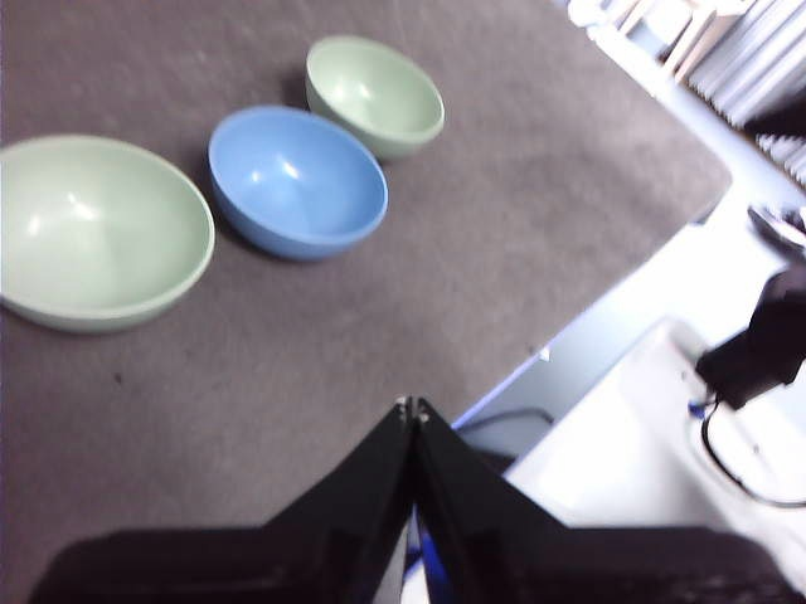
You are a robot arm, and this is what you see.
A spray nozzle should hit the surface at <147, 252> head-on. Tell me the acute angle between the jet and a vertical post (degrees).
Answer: 28
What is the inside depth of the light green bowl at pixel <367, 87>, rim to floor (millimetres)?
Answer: 53
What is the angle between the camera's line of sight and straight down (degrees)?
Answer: 42
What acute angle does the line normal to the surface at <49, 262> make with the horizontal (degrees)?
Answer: 81
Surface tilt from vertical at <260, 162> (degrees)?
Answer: 40
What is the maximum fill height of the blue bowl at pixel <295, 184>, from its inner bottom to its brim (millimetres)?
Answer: 52
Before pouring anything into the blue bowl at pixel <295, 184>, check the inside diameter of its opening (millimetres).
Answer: 134
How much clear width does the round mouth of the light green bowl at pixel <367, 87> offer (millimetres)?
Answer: 130
